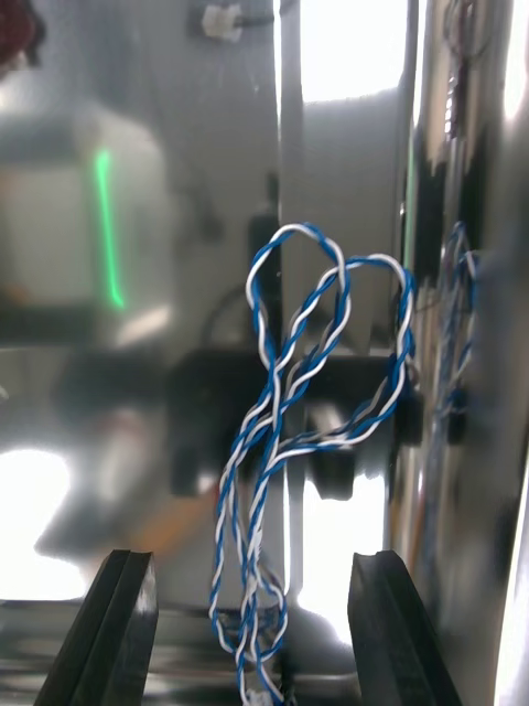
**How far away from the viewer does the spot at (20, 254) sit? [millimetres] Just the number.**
111

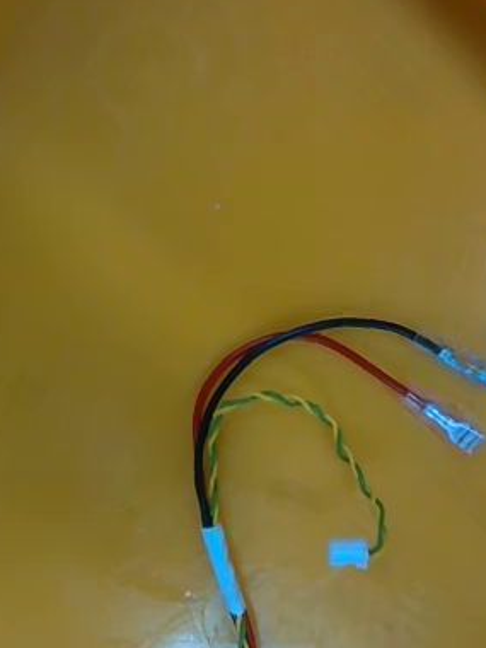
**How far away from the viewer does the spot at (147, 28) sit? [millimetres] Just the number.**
133

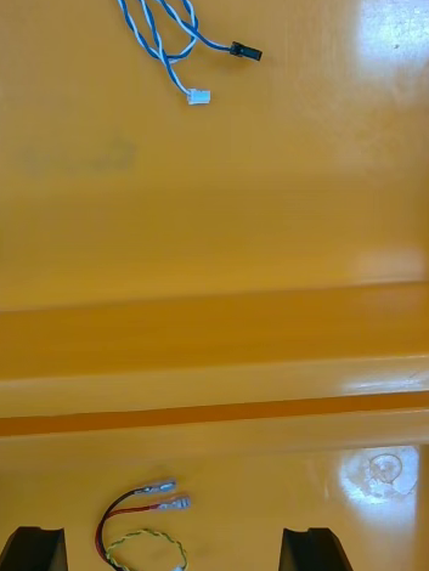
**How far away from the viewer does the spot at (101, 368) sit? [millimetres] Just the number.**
164

